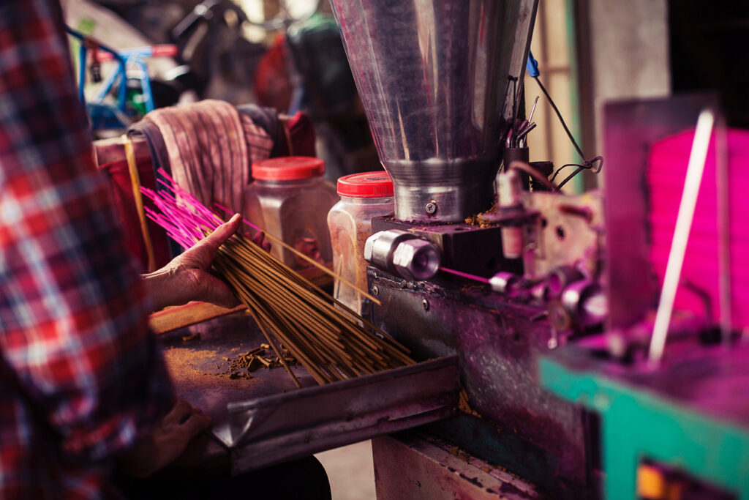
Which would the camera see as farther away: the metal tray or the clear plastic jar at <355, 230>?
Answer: The clear plastic jar
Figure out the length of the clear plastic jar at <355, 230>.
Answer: Roughly 0.17 m
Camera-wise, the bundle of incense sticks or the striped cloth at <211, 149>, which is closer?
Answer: The bundle of incense sticks
